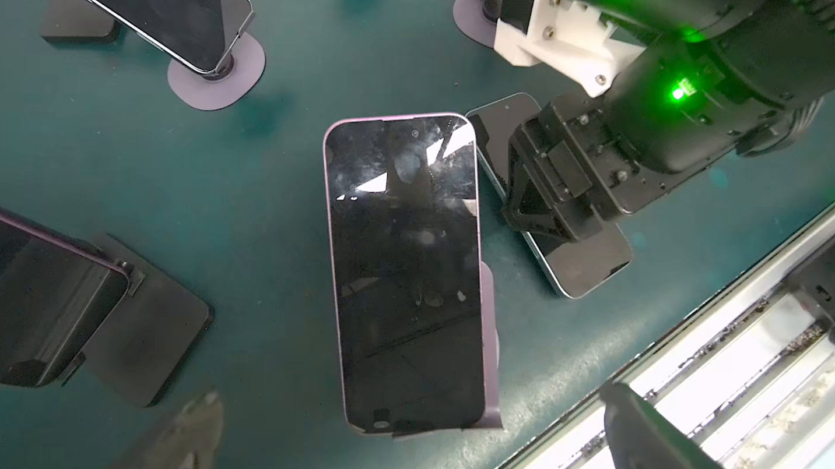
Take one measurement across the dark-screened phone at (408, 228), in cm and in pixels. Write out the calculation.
Physical size ≈ 14.4 cm
Edge pixels: (399, 116), (425, 432)
Apparent size = √((425 − 399)² + (432 − 116)²) = 317 px
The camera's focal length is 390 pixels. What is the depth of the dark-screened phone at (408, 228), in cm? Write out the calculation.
Distance = focal length × physical size / apparent size = 390 × 14.4 / 317 = 17.7 cm
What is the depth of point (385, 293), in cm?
18.6
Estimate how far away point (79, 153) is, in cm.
32.8
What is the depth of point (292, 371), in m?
0.27
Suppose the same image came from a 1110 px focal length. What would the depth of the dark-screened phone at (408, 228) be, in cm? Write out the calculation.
Distance = focal length × physical size / apparent size = 1110 × 14.4 / 317 = 50.4 cm
